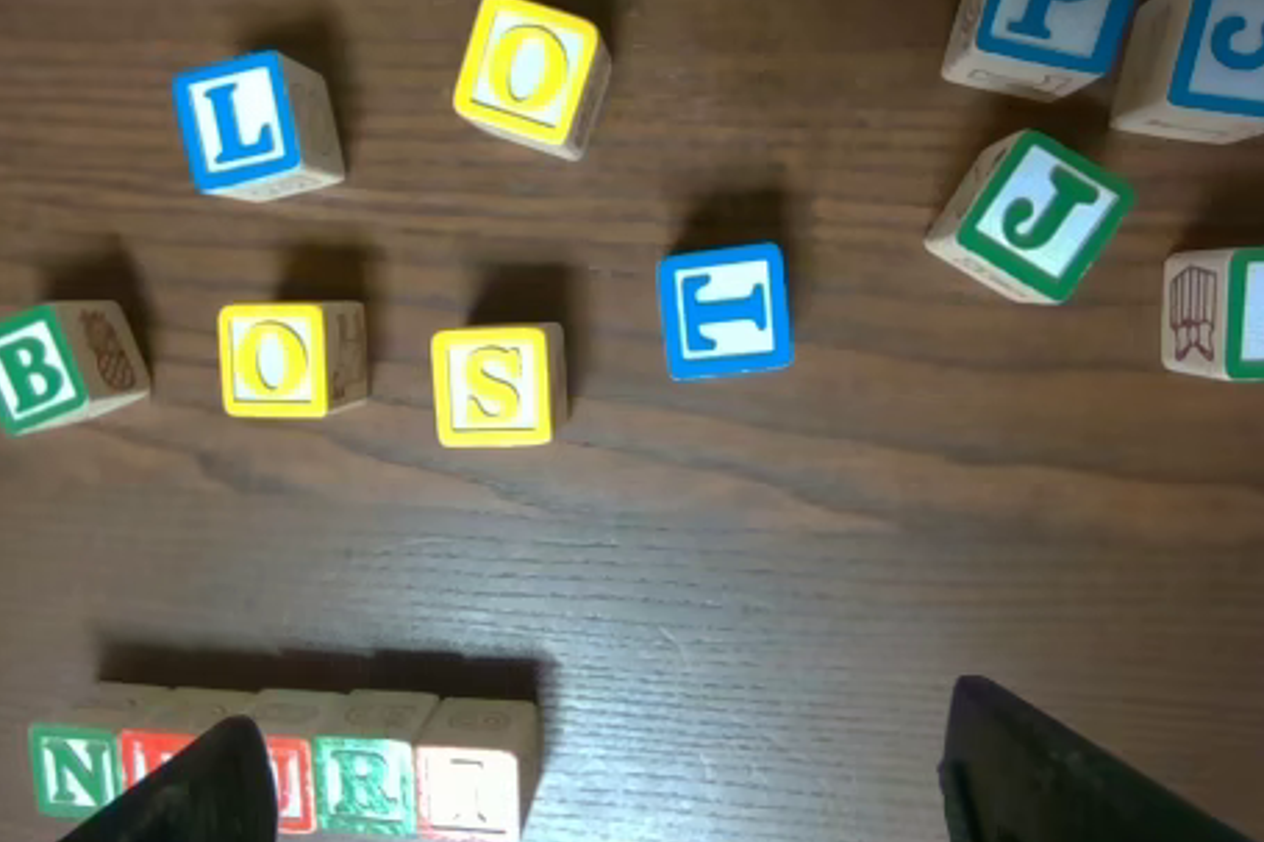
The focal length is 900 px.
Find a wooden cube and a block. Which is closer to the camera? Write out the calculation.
Wooden cube: at (481, 737), depth ~ 25.6 cm
Block: at (529, 93), depth ~ 21.7 cm
Comparison: 21.7 < 25.6
Answer: block
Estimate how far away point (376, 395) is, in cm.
26.8
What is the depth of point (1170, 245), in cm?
23.0
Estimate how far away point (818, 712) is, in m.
0.265
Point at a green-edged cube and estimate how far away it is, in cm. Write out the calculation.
Location: (362, 751)
Endpoints: (368, 831), (376, 692)
Size in pixels = sqrt((376 - 368)**2 + (831 - 692)**2) = 139 px
True size ~ 3.9 cm
Depth = focal length * true size / size in pixels = 900 * 3.9 / 139 = 25.3 cm
